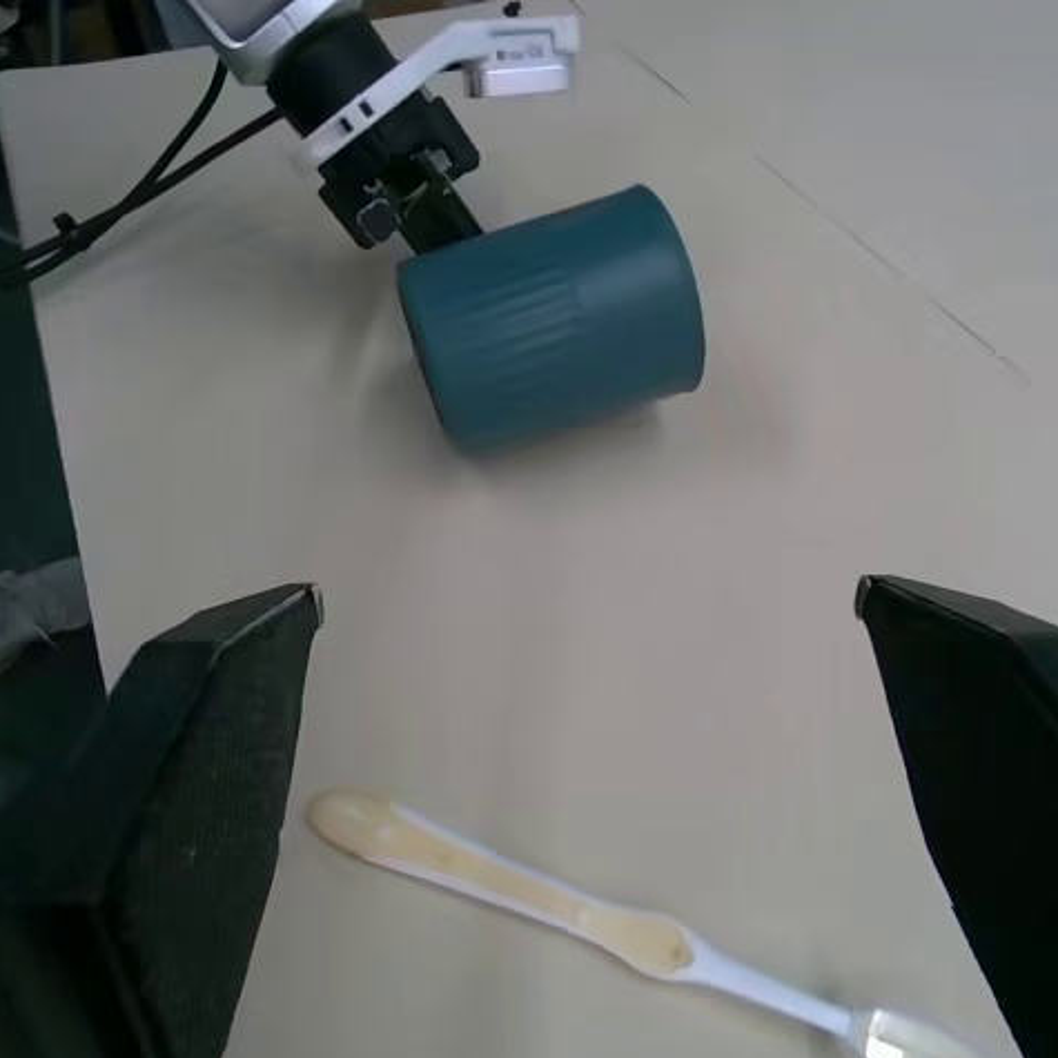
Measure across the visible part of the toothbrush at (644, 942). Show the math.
Actual span ≈ 1.5 cm
Endpoints: (634, 968), (656, 914)
Span in the image = sqrt((656 - 634)^2 + (968 - 914)^2) = 58 px
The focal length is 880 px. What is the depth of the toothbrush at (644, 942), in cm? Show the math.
Distance = focal length * actual span / span in the image = 880 * 1.5 / 58 = 22.8 cm
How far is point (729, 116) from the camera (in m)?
0.543
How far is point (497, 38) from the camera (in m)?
0.318
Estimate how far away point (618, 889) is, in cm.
24.4
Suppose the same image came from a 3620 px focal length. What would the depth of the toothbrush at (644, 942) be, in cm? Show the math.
Distance = focal length * actual span / span in the image = 3620 * 1.5 / 58 = 93.6 cm
